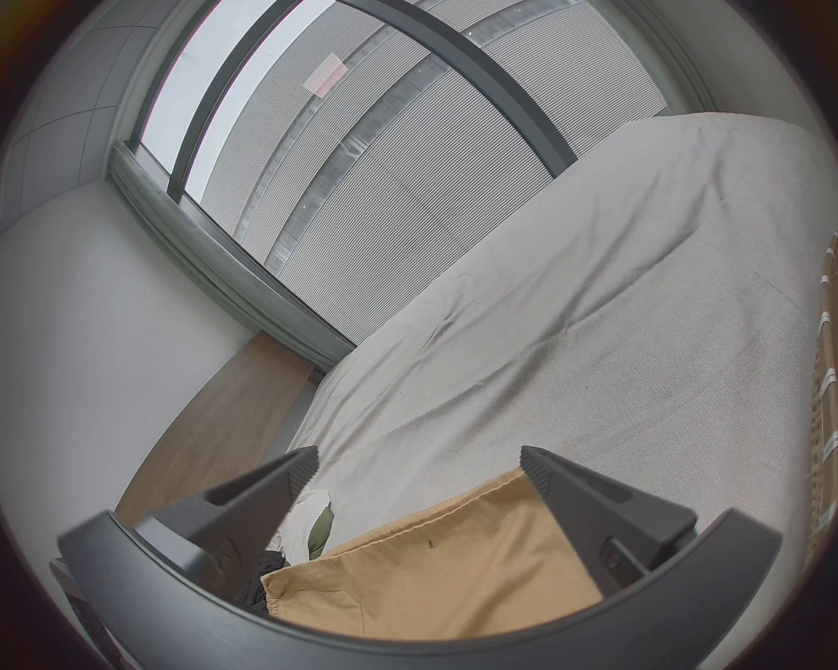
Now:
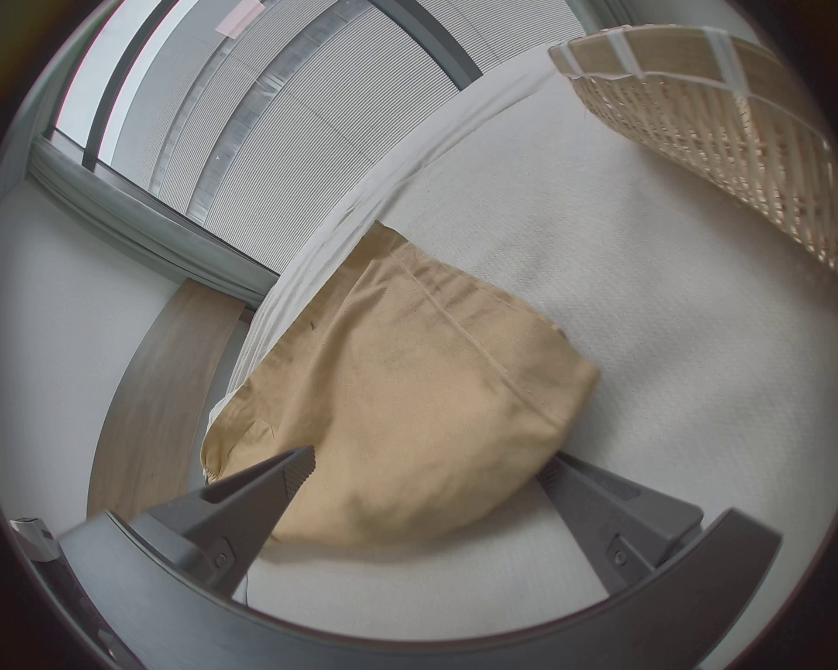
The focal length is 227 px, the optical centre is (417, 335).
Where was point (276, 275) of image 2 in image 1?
[351, 346]
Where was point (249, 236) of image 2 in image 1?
[329, 303]
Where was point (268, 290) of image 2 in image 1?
[339, 360]
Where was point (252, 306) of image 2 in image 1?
[321, 370]
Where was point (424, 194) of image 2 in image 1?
[586, 397]
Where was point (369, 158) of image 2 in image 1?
[457, 243]
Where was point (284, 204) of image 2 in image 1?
[367, 279]
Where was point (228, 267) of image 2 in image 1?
[304, 330]
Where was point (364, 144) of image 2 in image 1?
[453, 227]
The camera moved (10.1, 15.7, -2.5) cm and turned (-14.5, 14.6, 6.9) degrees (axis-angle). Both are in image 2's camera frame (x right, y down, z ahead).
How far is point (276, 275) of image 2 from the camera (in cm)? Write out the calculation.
Match in image 1: (351, 346)
Lens distortion: too large to triangulate
Estimated depth ≈ 111.4 cm
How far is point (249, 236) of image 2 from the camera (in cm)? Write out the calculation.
Match in image 1: (329, 303)
Lens distortion: too large to triangulate
Estimated depth ≈ 97.4 cm
